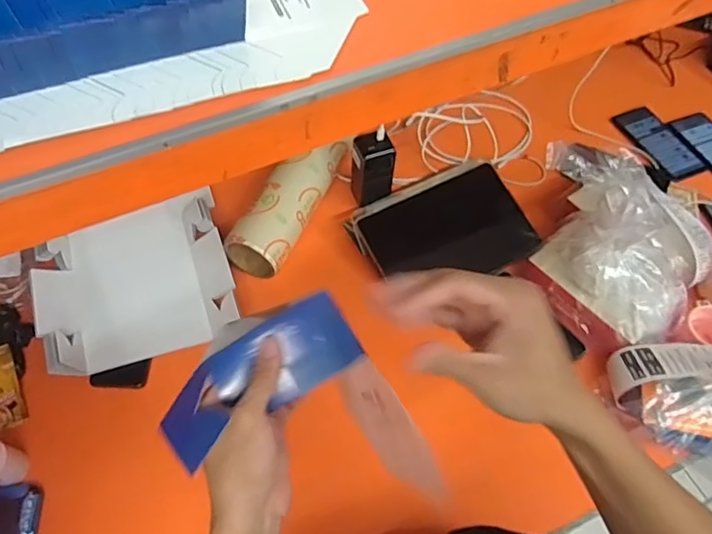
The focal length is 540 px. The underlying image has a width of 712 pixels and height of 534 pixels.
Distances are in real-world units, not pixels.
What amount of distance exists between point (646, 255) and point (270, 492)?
0.582 meters

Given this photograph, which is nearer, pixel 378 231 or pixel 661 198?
pixel 661 198

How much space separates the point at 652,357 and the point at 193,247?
0.652 meters

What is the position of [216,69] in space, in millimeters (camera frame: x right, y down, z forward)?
(-121, -170, 457)

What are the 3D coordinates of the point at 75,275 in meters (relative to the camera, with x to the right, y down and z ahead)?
(-0.418, 0.012, 0.777)

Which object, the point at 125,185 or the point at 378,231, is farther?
the point at 378,231

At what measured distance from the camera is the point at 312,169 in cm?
85.5

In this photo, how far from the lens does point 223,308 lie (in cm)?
77.9

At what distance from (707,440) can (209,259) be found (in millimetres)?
692

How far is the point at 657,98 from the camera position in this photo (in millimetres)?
1061

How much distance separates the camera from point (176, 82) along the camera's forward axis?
447mm

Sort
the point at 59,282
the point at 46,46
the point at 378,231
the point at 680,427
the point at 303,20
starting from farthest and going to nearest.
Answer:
the point at 378,231, the point at 59,282, the point at 680,427, the point at 303,20, the point at 46,46

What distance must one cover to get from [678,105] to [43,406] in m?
1.186

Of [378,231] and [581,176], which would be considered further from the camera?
[378,231]

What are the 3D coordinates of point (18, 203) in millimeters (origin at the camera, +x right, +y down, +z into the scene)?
(-273, -51, 417)

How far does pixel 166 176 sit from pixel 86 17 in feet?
0.432

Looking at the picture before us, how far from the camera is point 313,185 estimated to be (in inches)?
33.32

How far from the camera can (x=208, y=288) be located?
2.645 ft

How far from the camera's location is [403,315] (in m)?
0.343

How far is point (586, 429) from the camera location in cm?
35.3

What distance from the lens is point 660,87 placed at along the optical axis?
1.082m

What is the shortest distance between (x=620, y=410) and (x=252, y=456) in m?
0.535

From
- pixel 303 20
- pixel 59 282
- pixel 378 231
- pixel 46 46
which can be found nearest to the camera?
pixel 46 46
